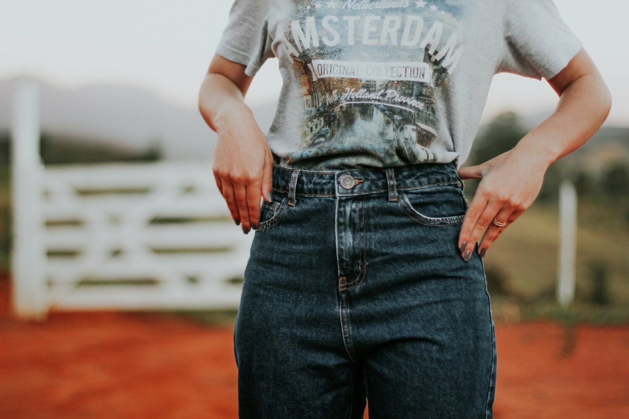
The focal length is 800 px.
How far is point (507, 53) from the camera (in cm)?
129.6
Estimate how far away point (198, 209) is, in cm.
495.4
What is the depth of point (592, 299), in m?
5.306
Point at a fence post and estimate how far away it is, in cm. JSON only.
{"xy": [26, 207], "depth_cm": 482.0}
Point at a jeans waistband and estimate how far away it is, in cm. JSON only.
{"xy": [362, 180], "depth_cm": 124.5}
